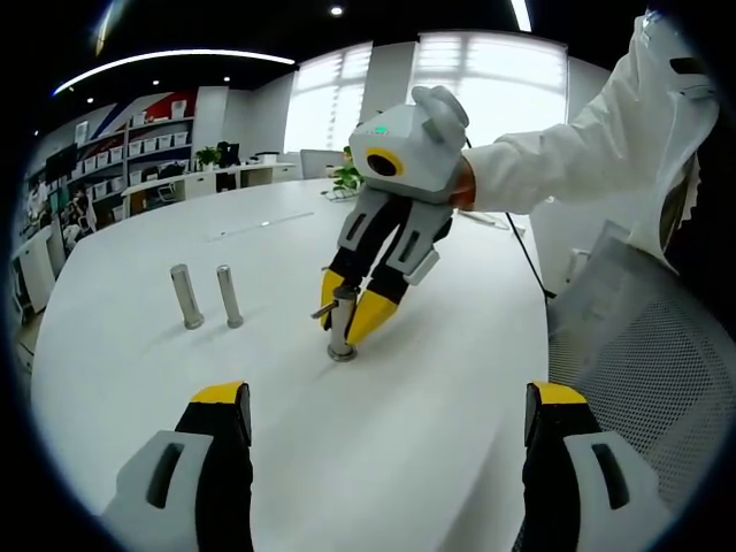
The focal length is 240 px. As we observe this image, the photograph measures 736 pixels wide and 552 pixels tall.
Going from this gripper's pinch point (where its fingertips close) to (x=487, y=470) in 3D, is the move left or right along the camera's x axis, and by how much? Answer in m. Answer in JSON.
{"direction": "right", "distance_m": 0.068}

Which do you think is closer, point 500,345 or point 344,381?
point 344,381

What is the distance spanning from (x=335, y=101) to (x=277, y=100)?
1.602 meters

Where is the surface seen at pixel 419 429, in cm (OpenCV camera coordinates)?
(2.5, 10.8, 15.1)

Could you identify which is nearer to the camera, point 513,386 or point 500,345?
point 513,386

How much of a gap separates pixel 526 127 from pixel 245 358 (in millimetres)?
2632

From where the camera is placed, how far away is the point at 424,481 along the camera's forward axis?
0.375 feet

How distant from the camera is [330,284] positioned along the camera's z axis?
0.198 m

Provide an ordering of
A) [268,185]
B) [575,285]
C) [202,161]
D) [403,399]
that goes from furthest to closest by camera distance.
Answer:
[202,161] > [268,185] > [575,285] > [403,399]

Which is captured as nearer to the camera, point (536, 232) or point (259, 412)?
point (259, 412)

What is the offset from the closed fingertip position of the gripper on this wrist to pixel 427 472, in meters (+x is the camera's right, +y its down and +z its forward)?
(0.025, 0.067, 0.005)

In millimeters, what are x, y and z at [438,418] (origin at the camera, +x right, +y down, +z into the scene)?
(42, 105, 161)

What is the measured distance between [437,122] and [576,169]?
185 mm

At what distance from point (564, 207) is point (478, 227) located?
5.795 ft

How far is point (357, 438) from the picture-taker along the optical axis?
5.48 inches

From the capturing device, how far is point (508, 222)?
3.071 feet

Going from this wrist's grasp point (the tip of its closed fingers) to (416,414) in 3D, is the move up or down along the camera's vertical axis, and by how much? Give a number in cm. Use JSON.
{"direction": "down", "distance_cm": 4.3}

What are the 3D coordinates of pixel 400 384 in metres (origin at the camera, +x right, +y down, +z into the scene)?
(0.014, 0.086, 0.188)

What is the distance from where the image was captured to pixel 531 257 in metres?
0.563

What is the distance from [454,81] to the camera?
1.863 m

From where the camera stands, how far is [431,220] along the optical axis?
0.586ft

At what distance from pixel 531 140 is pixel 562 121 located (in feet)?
7.992

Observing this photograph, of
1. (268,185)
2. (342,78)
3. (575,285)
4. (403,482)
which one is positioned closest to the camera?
(403,482)

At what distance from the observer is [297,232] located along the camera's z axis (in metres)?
0.464

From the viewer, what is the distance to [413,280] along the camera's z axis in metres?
0.178

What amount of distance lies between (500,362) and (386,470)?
0.521 ft

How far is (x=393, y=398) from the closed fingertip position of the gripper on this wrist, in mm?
68
